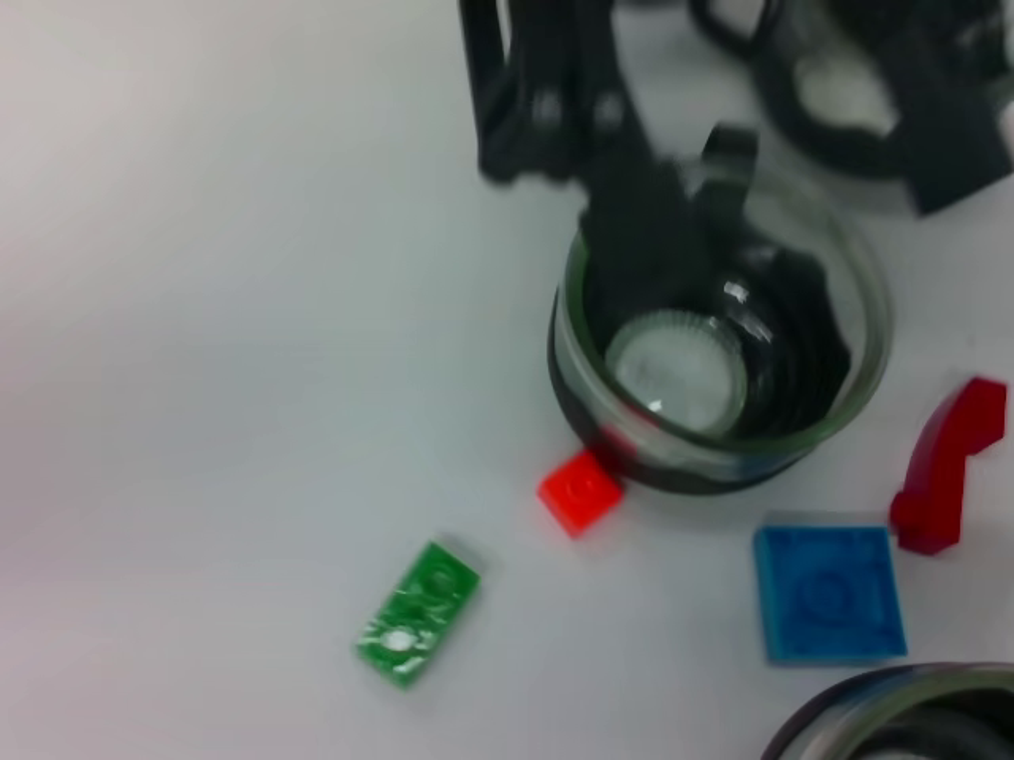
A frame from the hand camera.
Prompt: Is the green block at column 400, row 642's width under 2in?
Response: yes

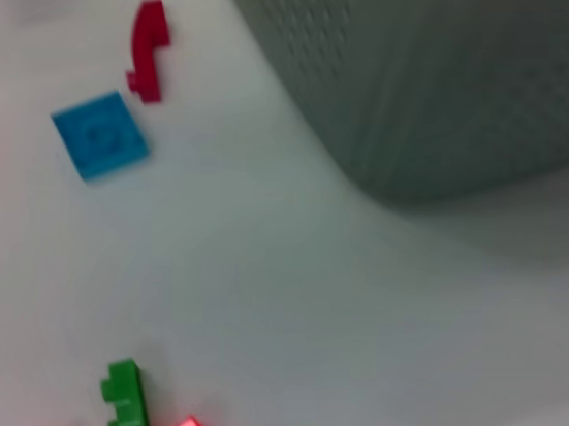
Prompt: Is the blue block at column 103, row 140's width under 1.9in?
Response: yes

